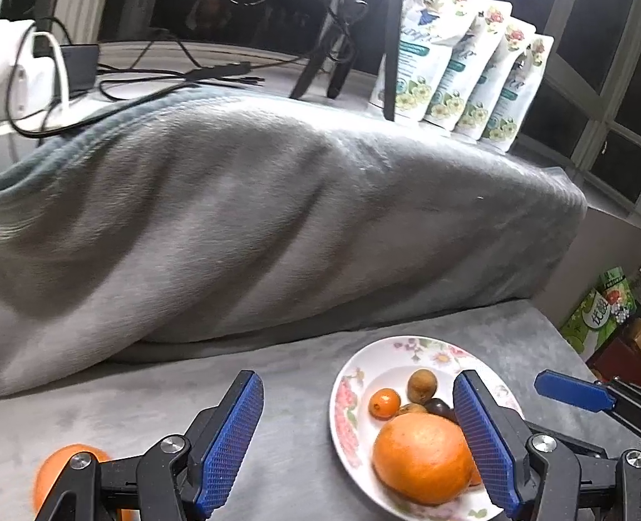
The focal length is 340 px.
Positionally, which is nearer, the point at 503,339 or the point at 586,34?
the point at 503,339

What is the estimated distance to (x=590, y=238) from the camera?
0.481m

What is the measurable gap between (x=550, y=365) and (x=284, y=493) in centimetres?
36.2

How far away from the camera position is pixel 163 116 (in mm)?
174

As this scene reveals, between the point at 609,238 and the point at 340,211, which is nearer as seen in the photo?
the point at 340,211

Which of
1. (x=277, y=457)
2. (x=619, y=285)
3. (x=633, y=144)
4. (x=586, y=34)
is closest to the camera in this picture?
(x=277, y=457)

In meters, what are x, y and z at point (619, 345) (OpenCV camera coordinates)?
(0.715, 0.194, 0.569)

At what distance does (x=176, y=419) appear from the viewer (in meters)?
0.218

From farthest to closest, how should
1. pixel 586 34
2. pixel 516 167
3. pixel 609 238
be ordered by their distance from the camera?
pixel 586 34 > pixel 609 238 > pixel 516 167

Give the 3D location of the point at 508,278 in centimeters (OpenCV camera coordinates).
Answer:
(25.0, 2.0, 40.6)

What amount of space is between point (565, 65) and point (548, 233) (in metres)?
1.340

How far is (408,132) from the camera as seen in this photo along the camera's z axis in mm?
259

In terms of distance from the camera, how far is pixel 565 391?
0.174m

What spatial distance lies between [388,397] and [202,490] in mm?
215

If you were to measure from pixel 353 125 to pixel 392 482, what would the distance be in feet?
0.794

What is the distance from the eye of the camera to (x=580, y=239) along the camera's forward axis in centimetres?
46.3

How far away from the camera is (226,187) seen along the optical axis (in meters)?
0.207

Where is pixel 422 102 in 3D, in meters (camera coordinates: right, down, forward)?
(0.131, -0.214, 0.409)

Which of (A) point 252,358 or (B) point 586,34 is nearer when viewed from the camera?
(A) point 252,358

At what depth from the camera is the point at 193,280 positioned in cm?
21.6

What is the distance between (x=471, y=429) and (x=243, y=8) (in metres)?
1.027

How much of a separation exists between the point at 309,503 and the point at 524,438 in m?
0.182

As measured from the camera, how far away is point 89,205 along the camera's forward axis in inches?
6.60
